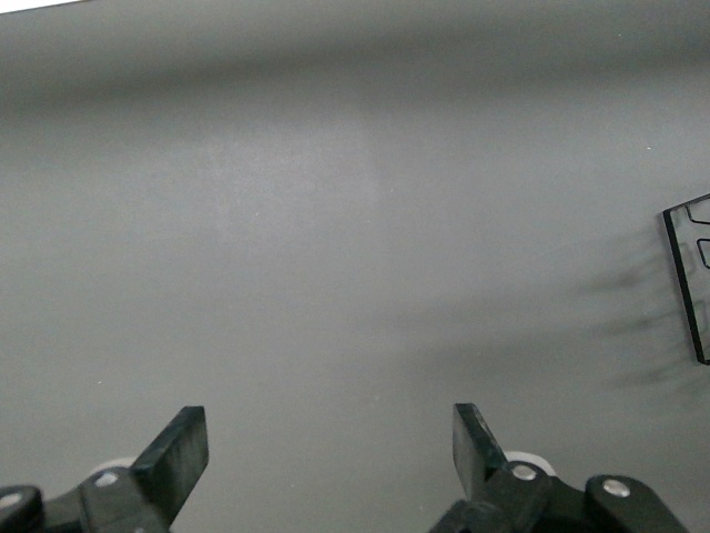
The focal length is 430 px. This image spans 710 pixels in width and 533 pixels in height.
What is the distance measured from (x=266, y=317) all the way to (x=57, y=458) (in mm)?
387

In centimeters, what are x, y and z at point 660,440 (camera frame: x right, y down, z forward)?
(43.9, 24.6, 62.0)

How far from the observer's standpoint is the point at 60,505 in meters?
0.105

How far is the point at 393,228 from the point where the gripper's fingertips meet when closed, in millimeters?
446

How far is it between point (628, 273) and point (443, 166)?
0.299 meters

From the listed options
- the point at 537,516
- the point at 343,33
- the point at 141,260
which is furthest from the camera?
the point at 141,260

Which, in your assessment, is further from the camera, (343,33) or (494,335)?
(494,335)

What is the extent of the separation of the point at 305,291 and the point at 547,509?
1.701 ft

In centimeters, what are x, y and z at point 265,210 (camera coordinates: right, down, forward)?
(-12.7, -8.3, 58.9)

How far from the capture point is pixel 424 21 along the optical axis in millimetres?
557

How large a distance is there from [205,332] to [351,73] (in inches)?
16.06

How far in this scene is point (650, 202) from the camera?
0.581 metres

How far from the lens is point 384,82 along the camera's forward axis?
56.7cm

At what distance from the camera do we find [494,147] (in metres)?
0.575

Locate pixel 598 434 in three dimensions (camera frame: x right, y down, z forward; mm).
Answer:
(349, 238, 620)

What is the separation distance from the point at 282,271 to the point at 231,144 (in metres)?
0.184

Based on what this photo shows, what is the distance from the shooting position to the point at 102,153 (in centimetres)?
58.3

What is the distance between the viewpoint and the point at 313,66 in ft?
1.855

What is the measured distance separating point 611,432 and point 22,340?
86.5 centimetres

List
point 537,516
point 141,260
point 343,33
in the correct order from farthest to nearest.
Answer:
point 141,260, point 343,33, point 537,516

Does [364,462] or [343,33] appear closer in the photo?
[343,33]

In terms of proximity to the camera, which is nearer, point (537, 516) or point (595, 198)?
point (537, 516)

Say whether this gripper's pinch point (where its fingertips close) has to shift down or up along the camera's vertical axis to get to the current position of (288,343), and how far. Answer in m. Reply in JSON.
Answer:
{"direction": "down", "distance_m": 0.041}

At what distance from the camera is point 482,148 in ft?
1.888

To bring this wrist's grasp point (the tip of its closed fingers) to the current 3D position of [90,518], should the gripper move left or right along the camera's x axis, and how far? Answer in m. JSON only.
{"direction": "left", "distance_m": 0.049}

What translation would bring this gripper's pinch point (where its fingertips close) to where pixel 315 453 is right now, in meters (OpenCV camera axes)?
(-0.053, 0.206, 0.467)

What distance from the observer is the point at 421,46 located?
1.839ft
